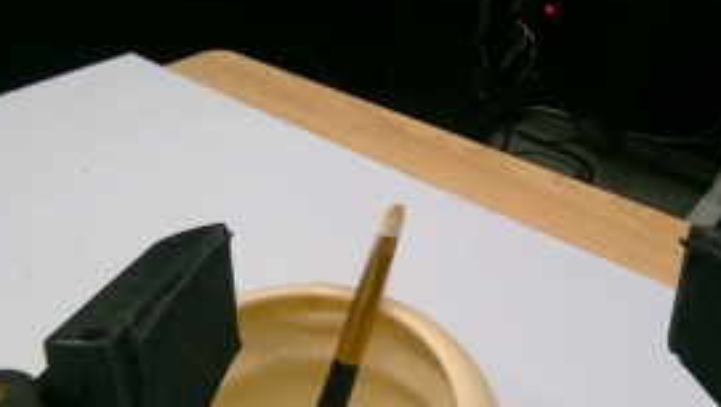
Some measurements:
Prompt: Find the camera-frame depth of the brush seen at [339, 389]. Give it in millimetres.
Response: Around 151 mm.

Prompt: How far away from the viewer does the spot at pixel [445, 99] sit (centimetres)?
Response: Around 160.8 cm.

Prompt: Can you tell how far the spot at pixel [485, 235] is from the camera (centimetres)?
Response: Maybe 33.7 cm.

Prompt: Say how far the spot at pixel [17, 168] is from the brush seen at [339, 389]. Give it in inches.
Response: approx 13.8 in

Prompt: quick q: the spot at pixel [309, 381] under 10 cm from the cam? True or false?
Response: false

